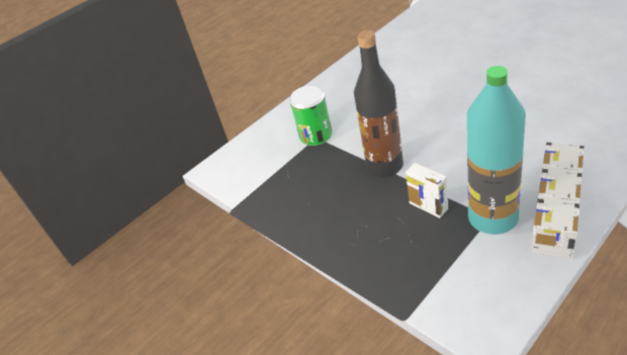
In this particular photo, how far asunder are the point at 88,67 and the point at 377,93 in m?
1.481

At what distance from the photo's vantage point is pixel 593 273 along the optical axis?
199.0 centimetres

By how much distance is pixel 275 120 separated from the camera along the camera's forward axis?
4.500 ft

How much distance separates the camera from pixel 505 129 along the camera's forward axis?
86.3 centimetres

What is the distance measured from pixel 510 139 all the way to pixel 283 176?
1.658ft

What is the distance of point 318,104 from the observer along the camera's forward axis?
121.1cm

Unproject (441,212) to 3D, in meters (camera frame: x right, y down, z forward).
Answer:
(0.231, 0.064, 1.069)

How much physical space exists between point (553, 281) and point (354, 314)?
119.1 centimetres

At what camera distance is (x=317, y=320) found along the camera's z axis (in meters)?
2.074

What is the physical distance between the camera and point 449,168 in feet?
3.801

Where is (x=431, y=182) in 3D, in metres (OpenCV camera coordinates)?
(0.204, 0.009, 1.025)

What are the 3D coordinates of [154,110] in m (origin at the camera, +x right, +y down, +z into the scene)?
(-0.643, -0.271, 2.451)

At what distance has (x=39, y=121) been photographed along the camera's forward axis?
7.003ft

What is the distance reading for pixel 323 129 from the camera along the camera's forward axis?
4.121 ft

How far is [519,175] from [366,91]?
0.298m

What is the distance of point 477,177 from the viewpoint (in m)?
0.949

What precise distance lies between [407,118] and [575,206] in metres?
0.444

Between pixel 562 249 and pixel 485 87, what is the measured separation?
304mm
